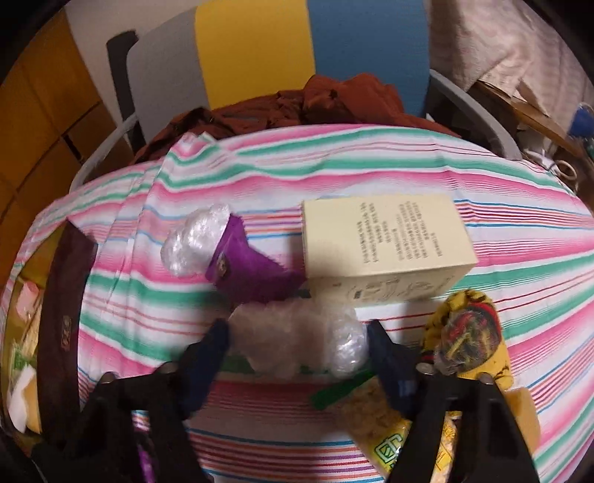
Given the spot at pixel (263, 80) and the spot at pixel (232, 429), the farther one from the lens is the spot at pixel (263, 80).
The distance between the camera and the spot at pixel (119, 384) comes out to 0.056 metres.
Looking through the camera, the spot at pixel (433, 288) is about 0.121 metres away.
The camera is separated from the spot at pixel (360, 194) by 0.186 metres.
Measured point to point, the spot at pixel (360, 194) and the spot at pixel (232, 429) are 0.204 metres apart.
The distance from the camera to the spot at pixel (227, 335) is 0.106 metres.
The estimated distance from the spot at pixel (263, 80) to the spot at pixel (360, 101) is 0.535 metres.
